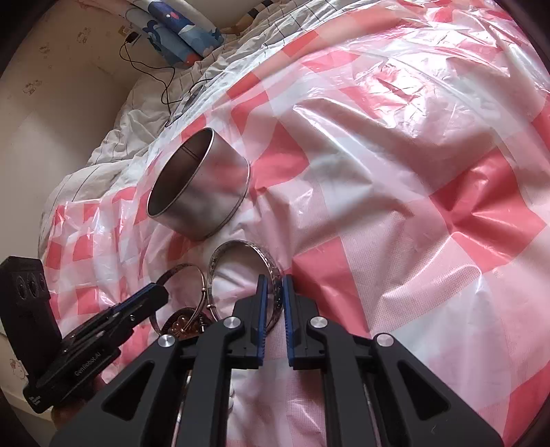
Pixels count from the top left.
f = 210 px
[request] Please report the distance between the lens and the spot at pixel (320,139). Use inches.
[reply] 4.9in.
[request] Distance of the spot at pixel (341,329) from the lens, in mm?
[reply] It's 74mm away.
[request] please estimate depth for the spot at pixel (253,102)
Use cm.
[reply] The depth is 21.6cm.
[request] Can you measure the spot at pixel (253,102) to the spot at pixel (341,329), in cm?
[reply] It comes to 24.3cm.
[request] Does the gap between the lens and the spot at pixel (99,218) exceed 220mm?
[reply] Yes.
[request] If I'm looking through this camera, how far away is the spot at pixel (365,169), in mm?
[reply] Roughly 100mm from the viewpoint.
